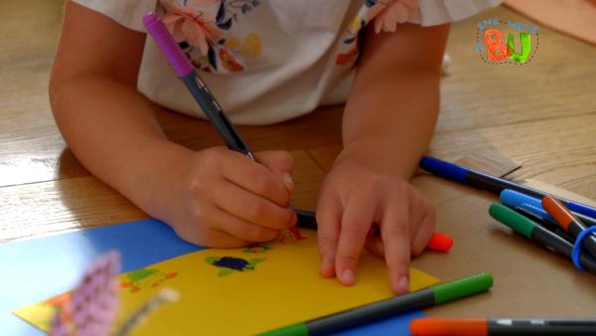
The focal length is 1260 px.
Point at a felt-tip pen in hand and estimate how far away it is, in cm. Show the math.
Location: (207, 97)
Edge pixels: (145, 16), (306, 227)
Apparent size = √((306 − 145)² + (227 − 16)²) = 265 px
Real size ≈ 16.3 cm
Distance from the camera = focal length × real size ÷ apparent size = 1260 × 16.3 ÷ 265 = 77.5 cm
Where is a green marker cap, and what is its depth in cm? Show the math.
Location: (462, 287)
Edge pixels: (434, 295), (492, 279)
Apparent size = √((492 − 434)² + (295 − 279)²) = 60 px
Real size ≈ 3.3 cm
Distance from the camera = focal length × real size ÷ apparent size = 1260 × 3.3 ÷ 60 = 69.3 cm
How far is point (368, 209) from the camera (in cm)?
73.4
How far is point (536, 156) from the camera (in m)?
0.91
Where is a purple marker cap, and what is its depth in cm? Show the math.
Location: (167, 44)
Edge pixels: (146, 14), (188, 74)
Apparent size = √((188 − 146)² + (74 − 14)²) = 73 px
Real size ≈ 4.4 cm
Distance from the camera = focal length × real size ÷ apparent size = 1260 × 4.4 ÷ 73 = 75.9 cm
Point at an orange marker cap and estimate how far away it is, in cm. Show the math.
Location: (557, 211)
Edge pixels: (544, 196), (569, 223)
Apparent size = √((569 − 544)² + (223 − 196)²) = 37 px
Real size ≈ 2.2 cm
Distance from the camera = focal length × real size ÷ apparent size = 1260 × 2.2 ÷ 37 = 74.9 cm
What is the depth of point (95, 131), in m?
0.85
